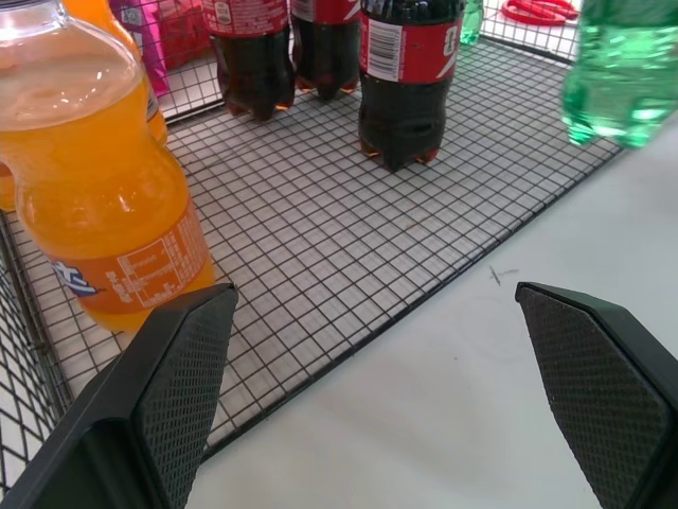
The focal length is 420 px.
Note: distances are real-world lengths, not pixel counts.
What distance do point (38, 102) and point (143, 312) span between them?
3.65 inches

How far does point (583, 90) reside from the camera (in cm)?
26.8

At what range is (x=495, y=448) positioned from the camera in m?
0.17

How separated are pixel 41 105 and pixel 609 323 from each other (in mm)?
158

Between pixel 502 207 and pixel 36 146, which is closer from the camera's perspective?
pixel 36 146

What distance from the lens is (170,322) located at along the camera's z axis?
0.08 meters

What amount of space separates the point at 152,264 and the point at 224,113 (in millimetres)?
229

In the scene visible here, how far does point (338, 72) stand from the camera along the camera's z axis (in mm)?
352

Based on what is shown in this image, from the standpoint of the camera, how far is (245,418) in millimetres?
177

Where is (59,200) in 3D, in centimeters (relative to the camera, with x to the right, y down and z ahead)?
(-9.7, -2.0, 14.5)

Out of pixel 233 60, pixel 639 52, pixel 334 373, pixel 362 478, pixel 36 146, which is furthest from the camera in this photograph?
pixel 233 60

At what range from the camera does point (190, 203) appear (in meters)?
0.18

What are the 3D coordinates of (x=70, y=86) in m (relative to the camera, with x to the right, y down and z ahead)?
(-0.083, -0.053, 0.129)

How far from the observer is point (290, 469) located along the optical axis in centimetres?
16.3

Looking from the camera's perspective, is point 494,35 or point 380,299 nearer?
point 380,299

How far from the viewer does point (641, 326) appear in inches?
2.86

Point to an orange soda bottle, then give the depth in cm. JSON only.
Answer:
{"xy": [101, 202], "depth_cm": 14.8}

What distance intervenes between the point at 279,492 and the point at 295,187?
189 millimetres
